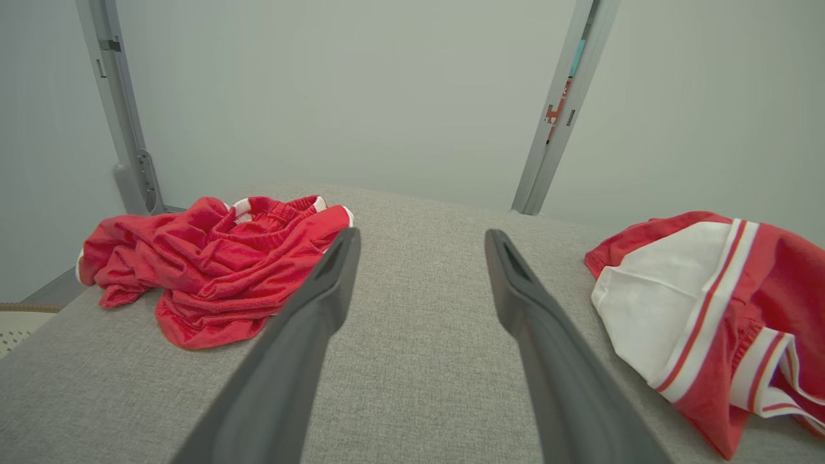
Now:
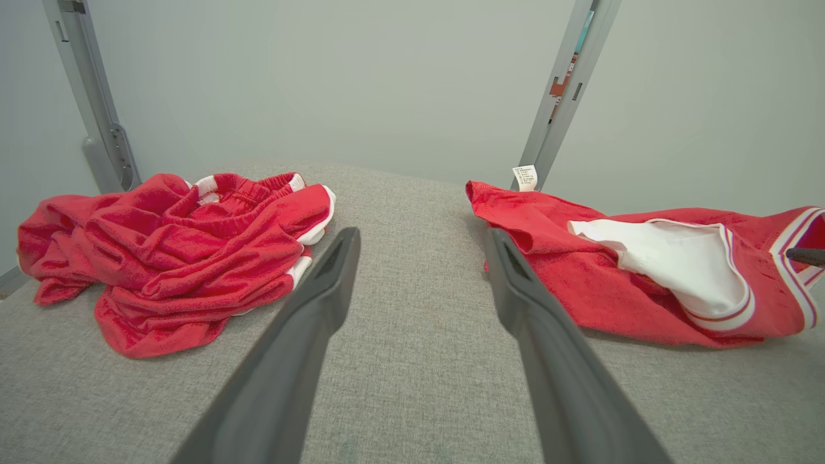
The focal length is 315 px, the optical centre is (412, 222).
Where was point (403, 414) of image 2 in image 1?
[415, 395]
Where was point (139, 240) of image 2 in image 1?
[197, 251]
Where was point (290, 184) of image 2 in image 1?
[314, 205]
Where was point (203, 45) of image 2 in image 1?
[228, 80]
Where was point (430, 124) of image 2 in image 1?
[434, 148]
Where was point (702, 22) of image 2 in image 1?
[684, 52]
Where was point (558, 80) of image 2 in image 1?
[552, 107]
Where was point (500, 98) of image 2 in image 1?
[499, 125]
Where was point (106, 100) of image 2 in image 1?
[135, 128]
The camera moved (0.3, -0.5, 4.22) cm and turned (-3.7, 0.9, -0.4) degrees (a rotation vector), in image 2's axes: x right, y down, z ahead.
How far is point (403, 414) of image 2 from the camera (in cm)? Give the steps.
In image 1: (415, 395)
Lens distortion: small
Without the rotation = (415, 395) rotated by (3.7, -0.9, 0.4) degrees = (409, 369)
Parallax in y = 369 - 414 = -45 px
Pixels from centre = 369 - 222 = 147 px
Depth = (focal length * move down - pixels from centre * move ahead) / parallax = (315 * (-0.5) - 147 * 4.22) / (-45) = (-157.5 - 620.34) / (-45) = -777.84 / (-45) = 17.3 cm
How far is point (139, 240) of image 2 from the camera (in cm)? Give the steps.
In image 1: (197, 251)
Lens distortion: too large to triangulate
Estimated depth ~ 18.9 cm
